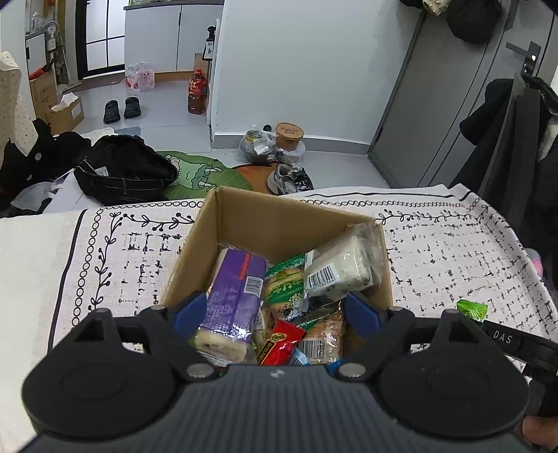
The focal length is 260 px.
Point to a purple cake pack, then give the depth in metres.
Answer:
(232, 296), 0.199 metres

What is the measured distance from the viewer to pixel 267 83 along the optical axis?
1.065m

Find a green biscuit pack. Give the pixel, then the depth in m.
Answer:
(283,286), 0.231 m

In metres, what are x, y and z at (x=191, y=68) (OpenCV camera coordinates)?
(-0.728, -1.404, 1.813)

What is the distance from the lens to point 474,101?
71.4 centimetres

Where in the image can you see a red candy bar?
[279,340]

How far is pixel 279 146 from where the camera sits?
115.9 cm

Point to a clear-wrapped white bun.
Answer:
[345, 268]

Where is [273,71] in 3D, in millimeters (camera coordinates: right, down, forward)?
(-14, -734, 1022)

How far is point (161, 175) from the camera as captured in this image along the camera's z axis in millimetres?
879

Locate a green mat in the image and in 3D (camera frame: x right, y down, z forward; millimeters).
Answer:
(195, 173), at (-348, -256, 1067)

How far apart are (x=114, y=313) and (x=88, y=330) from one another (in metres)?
0.170

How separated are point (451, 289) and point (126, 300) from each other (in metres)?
0.396

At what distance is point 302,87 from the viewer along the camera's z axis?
1.107 meters

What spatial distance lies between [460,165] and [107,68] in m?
3.092

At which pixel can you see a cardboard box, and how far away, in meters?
(286, 220), 0.234 meters

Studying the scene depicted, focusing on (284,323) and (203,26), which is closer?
(284,323)

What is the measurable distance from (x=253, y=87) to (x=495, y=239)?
1117 mm

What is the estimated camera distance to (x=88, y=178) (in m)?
0.662

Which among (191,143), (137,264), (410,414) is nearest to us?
(410,414)

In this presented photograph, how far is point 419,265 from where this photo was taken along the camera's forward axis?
0.311m

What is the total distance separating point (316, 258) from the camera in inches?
8.28

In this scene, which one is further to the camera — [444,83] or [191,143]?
[191,143]
